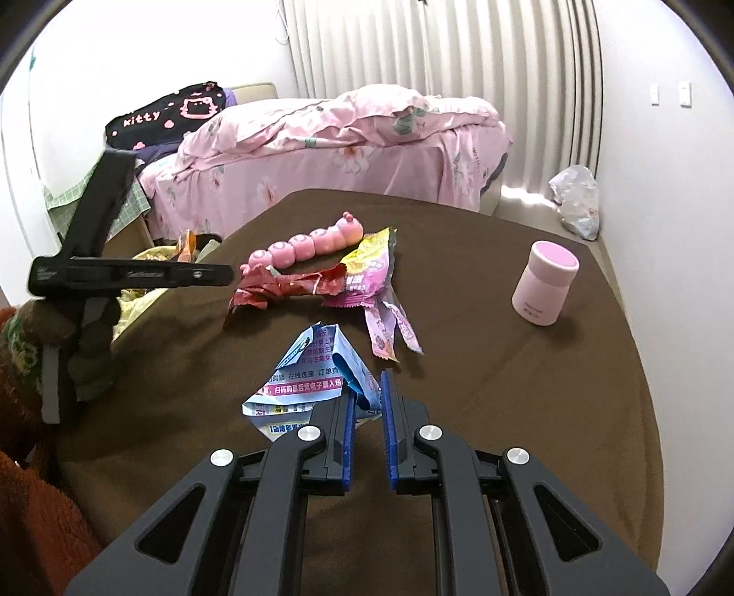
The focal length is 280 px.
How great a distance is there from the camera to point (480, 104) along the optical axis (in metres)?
0.822

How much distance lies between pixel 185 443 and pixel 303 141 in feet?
2.122

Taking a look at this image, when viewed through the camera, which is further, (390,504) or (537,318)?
(537,318)

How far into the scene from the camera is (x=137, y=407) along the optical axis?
0.532ft

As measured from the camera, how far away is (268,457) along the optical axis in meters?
0.064

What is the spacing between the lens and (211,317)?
242 millimetres

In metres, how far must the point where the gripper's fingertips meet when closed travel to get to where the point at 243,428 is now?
0.099

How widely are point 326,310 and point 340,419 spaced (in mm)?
168

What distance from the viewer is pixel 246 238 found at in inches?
14.22

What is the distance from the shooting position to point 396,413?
0.086 metres

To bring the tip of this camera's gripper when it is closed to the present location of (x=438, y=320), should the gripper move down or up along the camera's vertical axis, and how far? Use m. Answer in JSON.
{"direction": "up", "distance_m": 0.026}

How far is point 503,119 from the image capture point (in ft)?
5.183

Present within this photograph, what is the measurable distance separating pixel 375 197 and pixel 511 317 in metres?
0.322

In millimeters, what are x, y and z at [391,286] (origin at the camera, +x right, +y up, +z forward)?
(21, 19, 255)

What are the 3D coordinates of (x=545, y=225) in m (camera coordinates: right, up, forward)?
(1.088, 0.506, 1.441)

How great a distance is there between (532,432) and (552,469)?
0.102 ft

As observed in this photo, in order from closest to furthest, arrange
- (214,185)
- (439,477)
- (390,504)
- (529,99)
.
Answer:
(439,477) → (390,504) → (214,185) → (529,99)

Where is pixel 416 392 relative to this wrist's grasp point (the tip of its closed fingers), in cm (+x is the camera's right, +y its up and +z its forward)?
(3.2, -2.1, 5.7)

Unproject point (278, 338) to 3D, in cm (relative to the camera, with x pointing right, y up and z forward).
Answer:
(-7.3, -2.5, 22.3)

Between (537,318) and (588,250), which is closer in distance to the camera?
(537,318)

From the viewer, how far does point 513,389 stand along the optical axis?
0.183m

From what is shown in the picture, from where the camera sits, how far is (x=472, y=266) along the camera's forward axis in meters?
0.306

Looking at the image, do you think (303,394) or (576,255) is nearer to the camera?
(303,394)

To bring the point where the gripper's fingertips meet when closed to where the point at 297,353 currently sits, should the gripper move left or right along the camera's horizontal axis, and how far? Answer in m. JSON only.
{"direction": "left", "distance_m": 0.037}

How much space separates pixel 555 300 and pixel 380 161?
0.444 m

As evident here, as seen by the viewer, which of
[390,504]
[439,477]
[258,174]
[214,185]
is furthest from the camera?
[214,185]

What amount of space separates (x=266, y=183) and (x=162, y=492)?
2.567 ft
